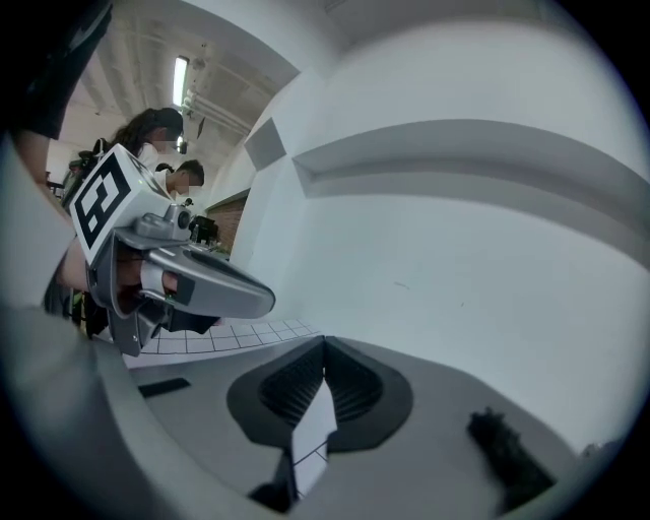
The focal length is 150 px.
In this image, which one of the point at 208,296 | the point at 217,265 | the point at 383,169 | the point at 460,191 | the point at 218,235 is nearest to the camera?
the point at 208,296

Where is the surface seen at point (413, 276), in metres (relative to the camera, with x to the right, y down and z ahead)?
(0.254, 0.055, 0.404)

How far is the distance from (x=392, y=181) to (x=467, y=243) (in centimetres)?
31.4

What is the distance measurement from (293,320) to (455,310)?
0.564 metres

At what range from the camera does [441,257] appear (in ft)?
1.182

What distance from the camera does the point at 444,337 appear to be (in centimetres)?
31.9

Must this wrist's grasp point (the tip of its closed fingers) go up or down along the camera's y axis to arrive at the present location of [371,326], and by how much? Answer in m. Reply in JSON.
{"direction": "down", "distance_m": 0.170}

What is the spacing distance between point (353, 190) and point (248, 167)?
4.278 feet

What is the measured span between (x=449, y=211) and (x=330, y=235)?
429mm

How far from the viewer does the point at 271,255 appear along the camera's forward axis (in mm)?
704

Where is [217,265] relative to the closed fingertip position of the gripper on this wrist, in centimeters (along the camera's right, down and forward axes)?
(-11.1, -4.4, 4.2)

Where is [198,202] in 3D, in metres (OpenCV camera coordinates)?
(-3.441, -1.495, 3.325)

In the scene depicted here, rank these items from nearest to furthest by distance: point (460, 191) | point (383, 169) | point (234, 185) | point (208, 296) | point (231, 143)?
point (208, 296) → point (460, 191) → point (383, 169) → point (234, 185) → point (231, 143)

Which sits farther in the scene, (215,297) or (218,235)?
(218,235)

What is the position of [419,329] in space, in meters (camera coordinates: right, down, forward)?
(0.263, 0.201, 0.366)

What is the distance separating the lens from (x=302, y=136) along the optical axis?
62.0cm

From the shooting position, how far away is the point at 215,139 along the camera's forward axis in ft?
8.176

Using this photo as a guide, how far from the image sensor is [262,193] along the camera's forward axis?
2.348 feet

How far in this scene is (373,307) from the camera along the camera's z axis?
1.541 feet

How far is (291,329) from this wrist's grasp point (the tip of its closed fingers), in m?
0.483

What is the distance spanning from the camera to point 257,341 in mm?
395

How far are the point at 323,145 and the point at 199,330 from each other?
0.660 m

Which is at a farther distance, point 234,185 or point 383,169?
point 234,185

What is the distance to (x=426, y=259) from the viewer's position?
38.7 centimetres

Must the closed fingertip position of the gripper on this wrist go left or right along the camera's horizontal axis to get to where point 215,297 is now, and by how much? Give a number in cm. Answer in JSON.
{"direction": "left", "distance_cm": 7.3}

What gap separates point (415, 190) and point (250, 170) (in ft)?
4.607

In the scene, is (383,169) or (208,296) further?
(383,169)
